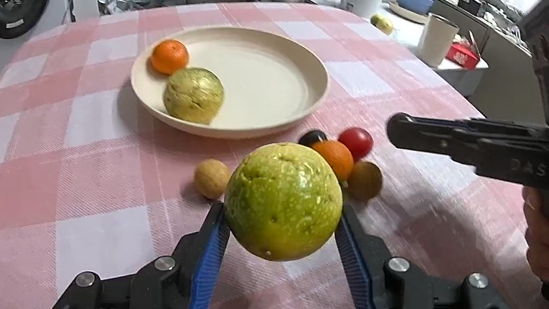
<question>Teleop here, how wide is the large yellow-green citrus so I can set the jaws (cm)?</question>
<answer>4.7</answer>
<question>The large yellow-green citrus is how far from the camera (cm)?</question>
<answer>9.7</answer>
